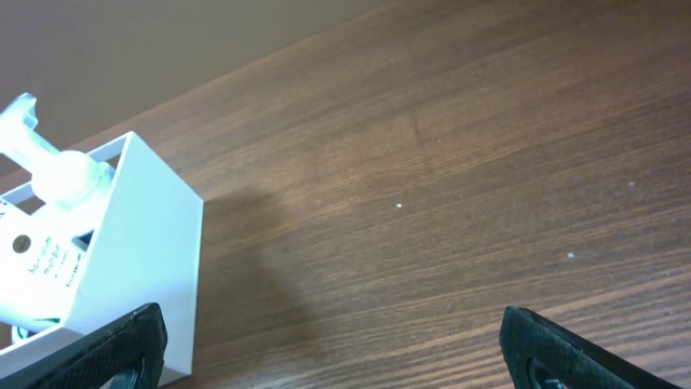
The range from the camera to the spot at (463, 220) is 25.4 cm.
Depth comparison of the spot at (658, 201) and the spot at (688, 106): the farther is the spot at (688, 106).
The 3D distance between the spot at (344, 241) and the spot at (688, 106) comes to 26.7 cm.
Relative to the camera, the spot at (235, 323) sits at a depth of 26.7 cm.
